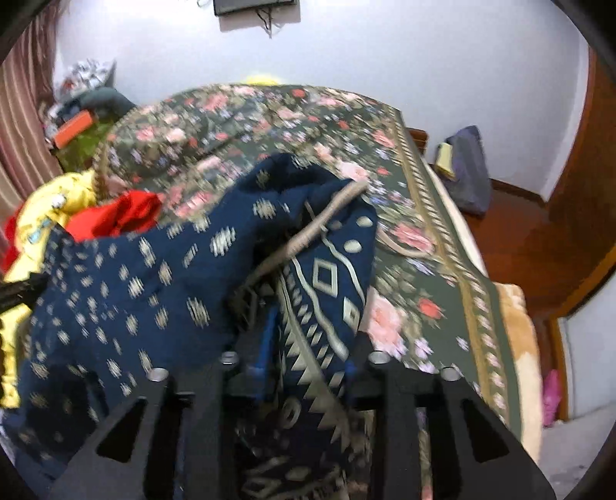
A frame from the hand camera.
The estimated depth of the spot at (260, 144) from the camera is 0.35 m.
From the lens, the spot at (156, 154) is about 0.38 m away.
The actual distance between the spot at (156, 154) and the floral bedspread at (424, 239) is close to 0.48 m.
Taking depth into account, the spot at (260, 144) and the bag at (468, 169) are 1.11 m apart.
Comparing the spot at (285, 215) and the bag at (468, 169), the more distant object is the bag at (468, 169).
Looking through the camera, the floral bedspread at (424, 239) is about 0.24 m away.
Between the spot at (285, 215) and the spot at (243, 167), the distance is 0.23 m.
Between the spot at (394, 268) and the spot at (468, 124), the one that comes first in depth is the spot at (394, 268).
